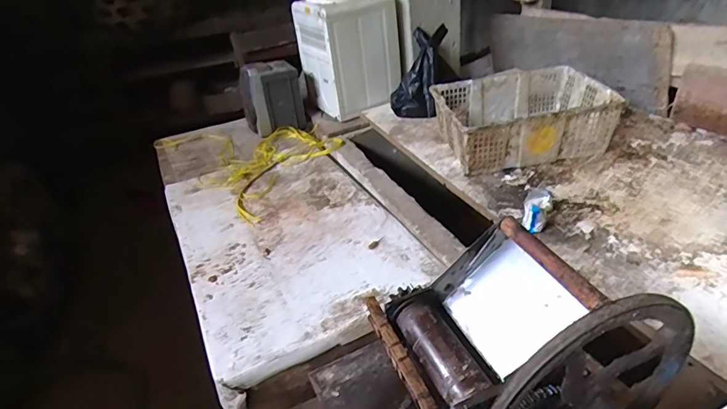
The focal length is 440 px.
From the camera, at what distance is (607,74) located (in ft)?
5.207

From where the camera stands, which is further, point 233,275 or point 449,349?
point 233,275

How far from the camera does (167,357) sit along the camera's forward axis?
1658 mm

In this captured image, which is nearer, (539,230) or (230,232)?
(539,230)

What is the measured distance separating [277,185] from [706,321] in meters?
1.130

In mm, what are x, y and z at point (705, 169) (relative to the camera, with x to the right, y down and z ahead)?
(901, -92, 1156)

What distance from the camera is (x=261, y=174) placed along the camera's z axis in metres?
1.507

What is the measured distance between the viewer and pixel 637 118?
143.1cm

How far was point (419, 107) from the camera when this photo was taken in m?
1.613

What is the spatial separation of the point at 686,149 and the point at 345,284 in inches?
41.21

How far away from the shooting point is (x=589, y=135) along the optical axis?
1.248 metres

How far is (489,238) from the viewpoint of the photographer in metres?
0.597

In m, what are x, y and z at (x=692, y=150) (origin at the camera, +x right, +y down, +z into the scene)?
(0.930, -0.152, 1.240)

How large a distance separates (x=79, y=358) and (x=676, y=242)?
194.1 centimetres

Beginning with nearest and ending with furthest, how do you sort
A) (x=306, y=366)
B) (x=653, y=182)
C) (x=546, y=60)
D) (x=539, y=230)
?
(x=306, y=366) < (x=539, y=230) < (x=653, y=182) < (x=546, y=60)

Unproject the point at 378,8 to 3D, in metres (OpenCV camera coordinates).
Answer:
(0.055, -0.719, 1.609)

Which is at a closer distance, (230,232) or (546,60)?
(230,232)

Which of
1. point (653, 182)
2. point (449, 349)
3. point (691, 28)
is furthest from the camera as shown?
point (691, 28)

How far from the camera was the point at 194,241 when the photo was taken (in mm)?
1213

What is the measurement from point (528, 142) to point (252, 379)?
0.932 m

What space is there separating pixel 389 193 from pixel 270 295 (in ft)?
1.588

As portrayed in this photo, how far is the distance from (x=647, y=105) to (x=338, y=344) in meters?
1.346

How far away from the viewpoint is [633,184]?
1.148 metres
